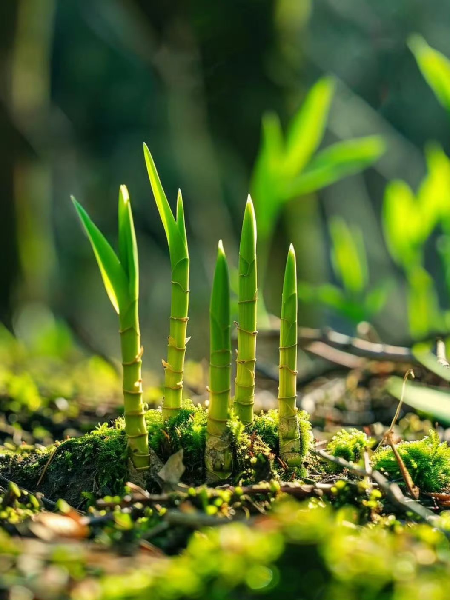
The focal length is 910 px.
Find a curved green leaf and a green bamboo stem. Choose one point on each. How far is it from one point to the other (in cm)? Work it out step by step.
Curved green leaf: pixel (105, 261), depth: about 39.4 cm
Green bamboo stem: pixel (130, 322), depth: about 40.5 cm
Difference across the image: about 2.8 cm
Depth difference = 40.5 - 39.4 = 1.1 cm
Straight-line distance = sqrt(difference across the image^2 + depth difference^2) = sqrt(2.8^2 + 1.1^2) = 3.0 cm
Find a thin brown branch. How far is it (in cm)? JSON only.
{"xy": [403, 468], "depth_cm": 42.7}
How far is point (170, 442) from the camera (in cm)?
43.4
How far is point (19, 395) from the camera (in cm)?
63.6
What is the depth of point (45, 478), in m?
0.447
